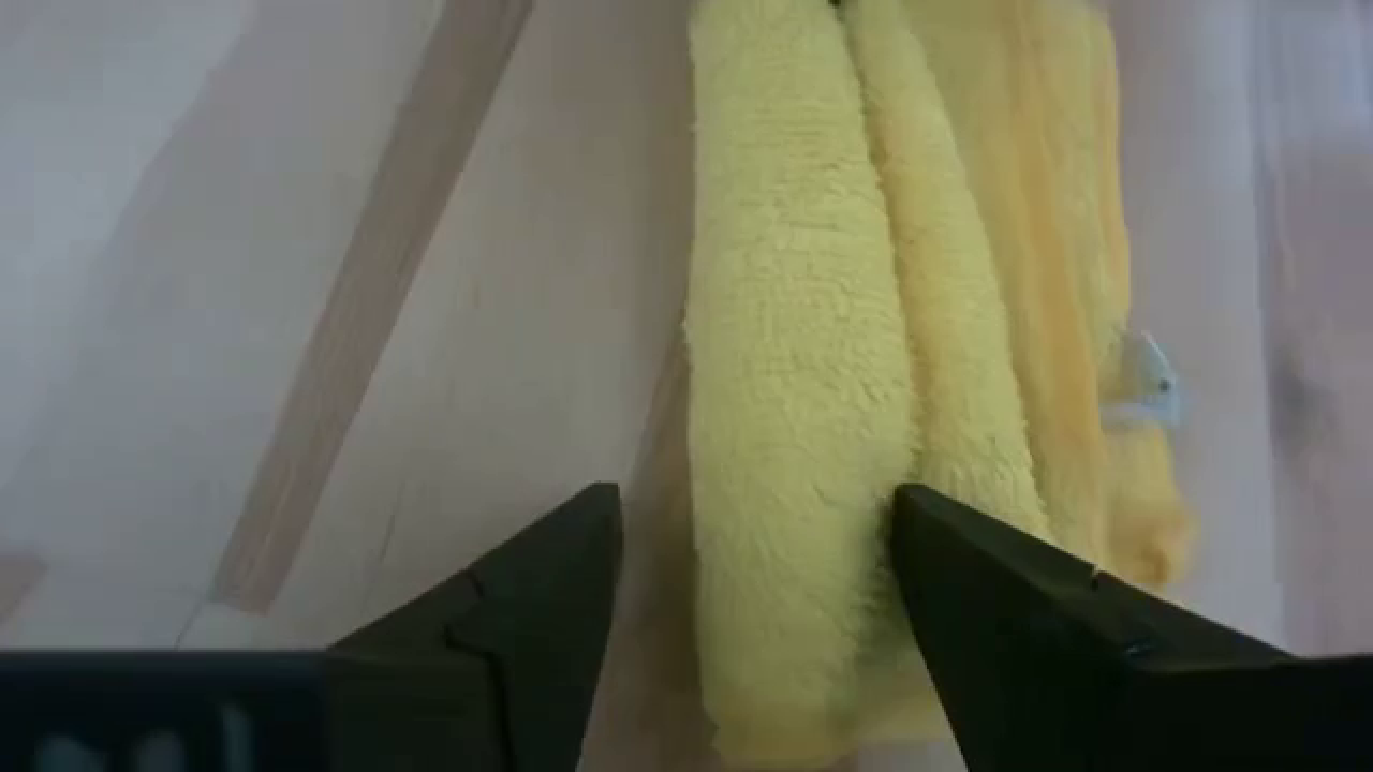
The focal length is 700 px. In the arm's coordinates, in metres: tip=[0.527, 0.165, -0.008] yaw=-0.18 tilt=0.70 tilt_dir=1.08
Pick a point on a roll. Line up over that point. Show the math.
Roll: pixel (794, 365)
Going straight down, the gripper lands at: (756, 507)
Offset right in the image ≈ 0.002 m
Offset up in the image ≈ 0.019 m
Image right, in the arm's axes = (cos(yaw), sin(yaw)) = (cos(-0.18), sin(-0.18)) = (0.984, -0.179)
Image up, in the arm's axes = (-sin(yaw), cos(yaw)) = (0.179, 0.984)
Move = offset right × image right + offset up × image up = 0.002 × (0.984, -0.179) + 0.019 × (0.179, 0.984) = (0.005, 0.018) m
Target = tip + move = (0.527, 0.165) + (0.005, 0.018) = (0.532, 0.183) m
Distance to move = √(0.005² + 0.018²) = 0.019 m
Lined up to begin with (within 0.02 m)? 0.019 < 0.02, so yes
